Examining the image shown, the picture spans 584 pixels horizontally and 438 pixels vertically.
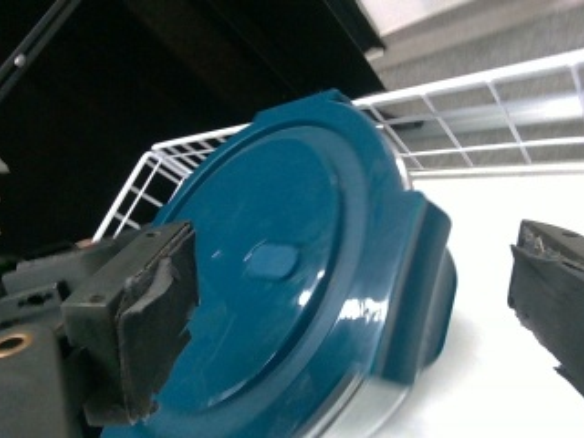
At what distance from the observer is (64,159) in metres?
1.063

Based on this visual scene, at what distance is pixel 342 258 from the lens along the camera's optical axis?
0.119m

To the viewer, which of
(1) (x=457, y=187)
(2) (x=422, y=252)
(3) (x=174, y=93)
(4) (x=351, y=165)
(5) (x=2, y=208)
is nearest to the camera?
(2) (x=422, y=252)

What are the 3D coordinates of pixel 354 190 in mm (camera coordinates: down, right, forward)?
(-9, 21, 130)

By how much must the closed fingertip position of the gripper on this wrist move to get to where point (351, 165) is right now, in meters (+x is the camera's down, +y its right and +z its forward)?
(-0.025, 0.004, 0.026)

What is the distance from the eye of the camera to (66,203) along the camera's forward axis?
107.9cm

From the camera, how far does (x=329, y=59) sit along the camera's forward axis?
55.27 inches

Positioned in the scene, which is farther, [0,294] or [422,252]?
[0,294]

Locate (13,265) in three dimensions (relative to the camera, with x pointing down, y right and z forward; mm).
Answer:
(24, -140, 209)

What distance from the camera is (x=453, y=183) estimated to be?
0.181 metres

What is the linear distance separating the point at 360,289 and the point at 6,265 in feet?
0.624

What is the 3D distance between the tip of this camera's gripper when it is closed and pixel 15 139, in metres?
1.114

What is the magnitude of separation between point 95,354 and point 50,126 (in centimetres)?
115.1

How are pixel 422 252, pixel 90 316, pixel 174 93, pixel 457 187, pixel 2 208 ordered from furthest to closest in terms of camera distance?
1. pixel 174 93
2. pixel 2 208
3. pixel 457 187
4. pixel 422 252
5. pixel 90 316

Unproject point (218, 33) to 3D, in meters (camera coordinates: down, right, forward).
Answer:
(-0.616, -0.243, 1.332)

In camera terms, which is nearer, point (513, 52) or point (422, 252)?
point (422, 252)

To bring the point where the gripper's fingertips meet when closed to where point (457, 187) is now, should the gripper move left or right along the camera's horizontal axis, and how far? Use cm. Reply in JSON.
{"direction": "right", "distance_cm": 6.0}

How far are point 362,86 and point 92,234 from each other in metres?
1.027

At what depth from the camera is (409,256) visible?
0.103m

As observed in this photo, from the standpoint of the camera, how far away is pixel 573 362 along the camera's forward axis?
0.225 feet

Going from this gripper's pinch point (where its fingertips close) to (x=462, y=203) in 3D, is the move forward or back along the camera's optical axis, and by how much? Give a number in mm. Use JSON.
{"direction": "forward", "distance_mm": 63}

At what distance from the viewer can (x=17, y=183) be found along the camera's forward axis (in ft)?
3.262

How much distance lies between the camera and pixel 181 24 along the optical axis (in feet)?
4.090

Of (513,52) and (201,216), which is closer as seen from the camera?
(201,216)

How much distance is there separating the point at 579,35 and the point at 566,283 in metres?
1.608

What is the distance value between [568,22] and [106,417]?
5.673ft

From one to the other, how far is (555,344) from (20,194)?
3.832 feet
